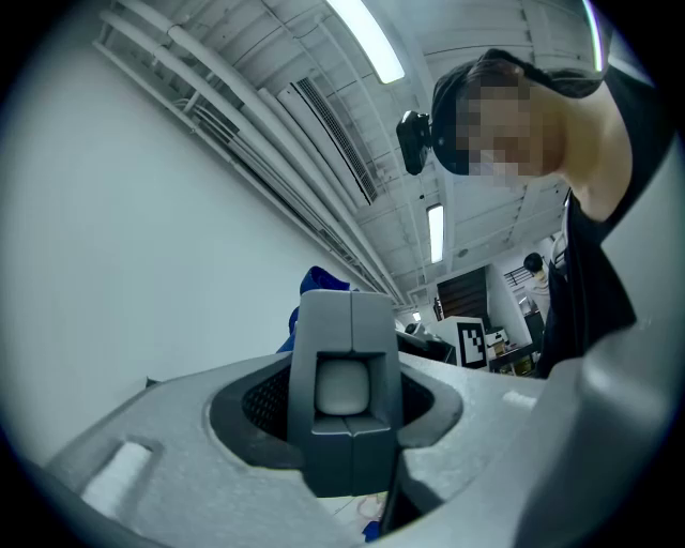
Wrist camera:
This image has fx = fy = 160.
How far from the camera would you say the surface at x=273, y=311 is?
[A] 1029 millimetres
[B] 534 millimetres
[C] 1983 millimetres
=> [A]
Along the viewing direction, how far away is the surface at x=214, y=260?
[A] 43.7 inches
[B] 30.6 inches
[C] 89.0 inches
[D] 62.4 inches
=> [B]
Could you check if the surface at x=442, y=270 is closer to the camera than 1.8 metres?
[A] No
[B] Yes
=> [A]
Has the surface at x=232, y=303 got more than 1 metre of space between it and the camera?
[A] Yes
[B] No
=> [B]
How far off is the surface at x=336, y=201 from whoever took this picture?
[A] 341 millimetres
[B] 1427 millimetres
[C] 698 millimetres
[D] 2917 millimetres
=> [B]
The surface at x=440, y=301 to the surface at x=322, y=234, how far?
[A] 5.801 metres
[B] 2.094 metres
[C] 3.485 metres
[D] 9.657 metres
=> [C]
